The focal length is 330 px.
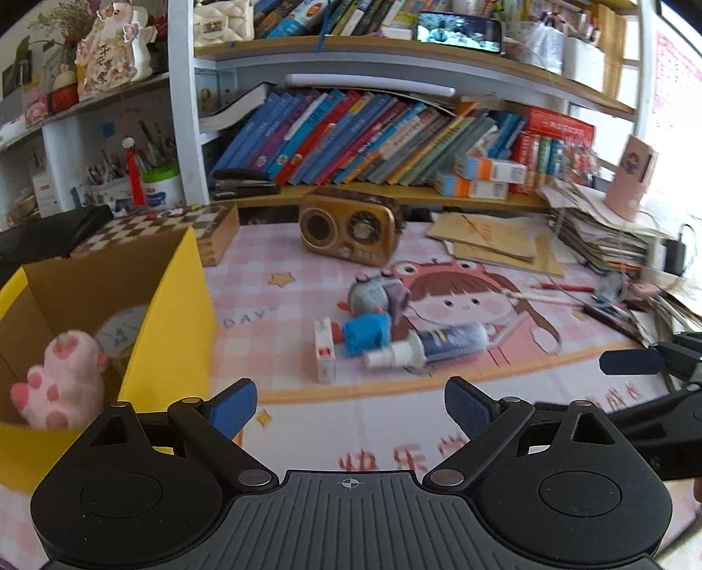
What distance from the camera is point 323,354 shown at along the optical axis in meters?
0.268

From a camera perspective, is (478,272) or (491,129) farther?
(491,129)

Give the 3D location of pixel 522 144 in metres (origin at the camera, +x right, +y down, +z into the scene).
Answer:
(0.360, -0.335, 0.565)

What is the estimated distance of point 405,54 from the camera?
1.474 ft

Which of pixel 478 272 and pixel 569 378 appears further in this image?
pixel 478 272

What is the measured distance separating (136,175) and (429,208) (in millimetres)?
571

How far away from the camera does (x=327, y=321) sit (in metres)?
0.302

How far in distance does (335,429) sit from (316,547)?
21.0cm

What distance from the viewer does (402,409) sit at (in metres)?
0.259

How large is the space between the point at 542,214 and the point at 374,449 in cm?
61.4

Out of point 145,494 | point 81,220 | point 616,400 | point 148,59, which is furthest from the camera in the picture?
point 81,220

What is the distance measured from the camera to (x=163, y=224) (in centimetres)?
45.4

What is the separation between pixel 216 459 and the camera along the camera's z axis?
64mm

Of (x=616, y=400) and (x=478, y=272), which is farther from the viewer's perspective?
(x=478, y=272)

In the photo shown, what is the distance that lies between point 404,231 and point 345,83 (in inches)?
11.31

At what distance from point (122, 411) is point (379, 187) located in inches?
23.89

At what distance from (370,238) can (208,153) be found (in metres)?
0.364

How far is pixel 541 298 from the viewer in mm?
388

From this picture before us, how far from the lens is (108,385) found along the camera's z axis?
0.234 metres

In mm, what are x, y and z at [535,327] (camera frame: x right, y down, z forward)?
(216, 29, 342)

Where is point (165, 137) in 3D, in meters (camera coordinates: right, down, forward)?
(-0.454, -0.400, 0.628)

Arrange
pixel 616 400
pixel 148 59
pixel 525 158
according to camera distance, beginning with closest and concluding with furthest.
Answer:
pixel 616 400 < pixel 148 59 < pixel 525 158

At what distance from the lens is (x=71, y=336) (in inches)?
7.84
